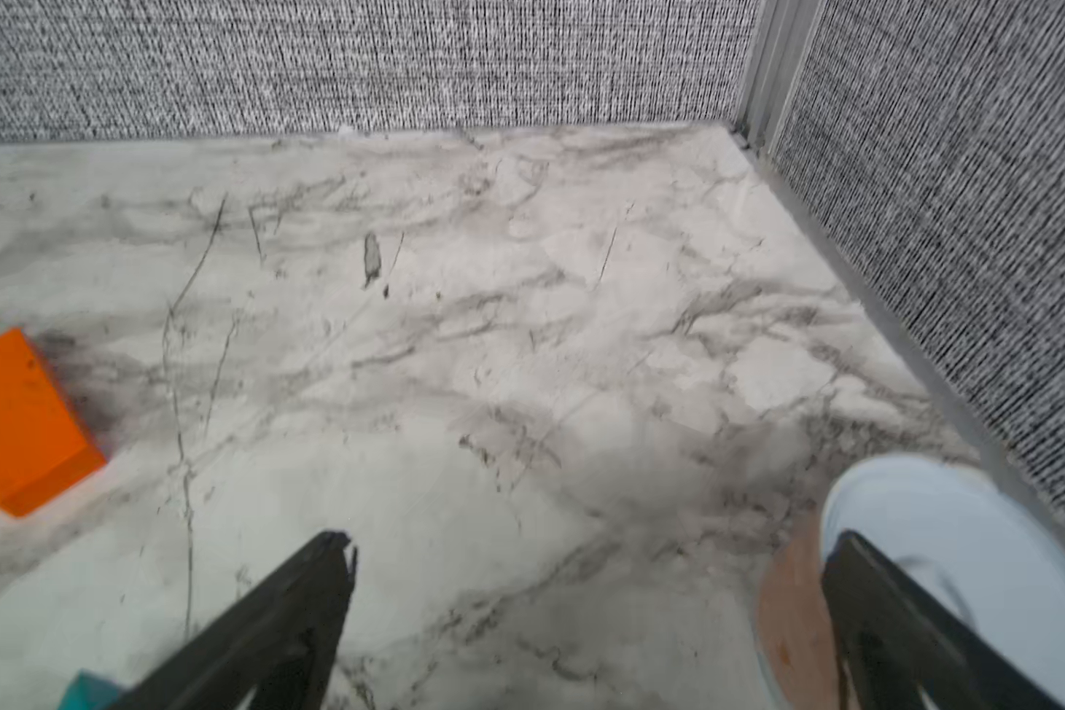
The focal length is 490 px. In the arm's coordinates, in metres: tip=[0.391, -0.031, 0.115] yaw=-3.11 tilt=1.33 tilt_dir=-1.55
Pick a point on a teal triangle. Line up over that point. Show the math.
Teal triangle: at (87, 695)
Spot straight below the gripper: (576, 700)
Offset right in the image ≈ -0.133 m
Offset up in the image ≈ -0.008 m
Image right, in the arm's axes = (cos(yaw), sin(yaw)) = (cos(-3.11), sin(-3.11)) = (-1.000, -0.032)
Image up, in the arm's axes = (-sin(yaw), cos(yaw)) = (0.032, -1.000)
Move = offset right · image right + offset up · image up = -0.133 · (-1.000, -0.032) + (-0.008) · (0.032, -1.000) = (0.133, 0.012) m
Goal = tip + move = (0.391, -0.031) + (0.133, 0.012) = (0.524, -0.019) m
Distance to move = √(0.133² + 0.012²) = 0.134 m
Lined up before moving (within 0.02 m)? 0.134 ≥ 0.02, so no
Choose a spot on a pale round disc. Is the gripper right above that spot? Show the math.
Pale round disc: at (969, 543)
Spot straight below the gripper: (576, 700)
Offset right in the image ≈ 0.113 m
Offset up in the image ≈ 0.025 m
Image right, in the arm's axes = (cos(yaw), sin(yaw)) = (cos(-3.11), sin(-3.11)) = (-1.000, -0.032)
Image up, in the arm's axes = (-sin(yaw), cos(yaw)) = (0.032, -1.000)
Move = offset right · image right + offset up · image up = 0.113 · (-1.000, -0.032) + 0.025 · (0.032, -1.000) = (-0.112, -0.029) m
Goal = tip + move = (0.391, -0.031) + (-0.112, -0.029) = (0.279, -0.060) m
Distance to move = √((-0.112)² + (-0.029)²) = 0.116 m
Lined up (within 0.02 m)? 0.116 ≥ 0.02, so no
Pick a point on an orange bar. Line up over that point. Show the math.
Orange bar: at (17, 418)
Spot straight below the gripper: (576, 700)
Offset right in the image ≈ -0.230 m
Offset up in the image ≈ 0.076 m
Image right, in the arm's axes = (cos(yaw), sin(yaw)) = (cos(-3.11), sin(-3.11)) = (-1.000, -0.032)
Image up, in the arm's axes = (-sin(yaw), cos(yaw)) = (0.032, -1.000)
Move = offset right · image right + offset up · image up = -0.230 · (-1.000, -0.032) + 0.076 · (0.032, -1.000) = (0.232, -0.069) m
Goal = tip + move = (0.391, -0.031) + (0.232, -0.069) = (0.623, -0.100) m
Distance to move = √(0.232² + (-0.069)²) = 0.242 m
Lined up before moving (within 0.02 m)? 0.242 ≥ 0.02, so no
